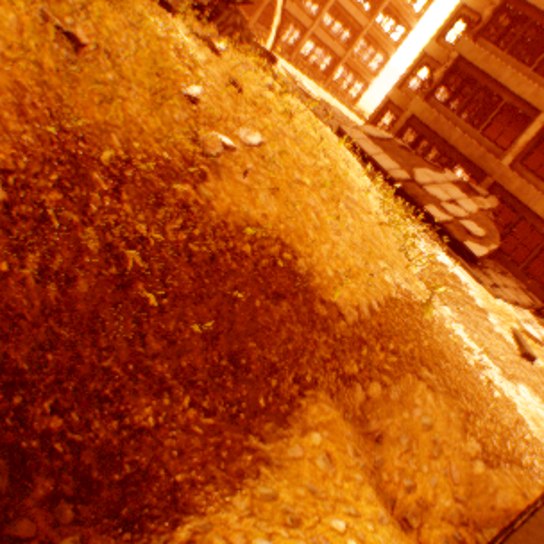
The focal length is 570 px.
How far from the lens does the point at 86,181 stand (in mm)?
6122

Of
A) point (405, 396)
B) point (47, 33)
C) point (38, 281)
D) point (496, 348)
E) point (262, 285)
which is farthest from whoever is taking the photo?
point (496, 348)

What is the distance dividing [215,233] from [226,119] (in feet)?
7.09

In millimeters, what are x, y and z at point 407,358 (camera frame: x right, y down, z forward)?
(2232, 1418, 9082)

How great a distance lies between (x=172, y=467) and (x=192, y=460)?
0.25 metres

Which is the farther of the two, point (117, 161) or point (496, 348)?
point (496, 348)

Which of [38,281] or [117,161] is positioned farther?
[117,161]

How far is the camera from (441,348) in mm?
9774

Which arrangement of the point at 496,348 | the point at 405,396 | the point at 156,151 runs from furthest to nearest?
the point at 496,348, the point at 405,396, the point at 156,151

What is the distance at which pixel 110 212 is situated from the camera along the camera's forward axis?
6.27 meters

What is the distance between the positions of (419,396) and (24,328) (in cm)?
592

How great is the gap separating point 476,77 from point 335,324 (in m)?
18.0

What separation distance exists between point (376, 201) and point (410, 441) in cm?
564

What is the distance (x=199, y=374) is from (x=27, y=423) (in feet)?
7.02

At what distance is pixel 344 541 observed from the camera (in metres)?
6.25

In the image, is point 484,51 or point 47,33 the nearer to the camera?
point 47,33

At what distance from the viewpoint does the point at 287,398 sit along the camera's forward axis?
763 centimetres

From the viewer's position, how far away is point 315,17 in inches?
1729

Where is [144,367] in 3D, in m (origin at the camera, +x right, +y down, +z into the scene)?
(-1.30, 1.02, 6.30)

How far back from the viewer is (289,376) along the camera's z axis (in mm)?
7781

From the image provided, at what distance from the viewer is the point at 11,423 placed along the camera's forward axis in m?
4.89

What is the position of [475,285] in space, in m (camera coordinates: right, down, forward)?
(5.69, 0.38, 15.27)

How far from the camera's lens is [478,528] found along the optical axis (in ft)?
26.7
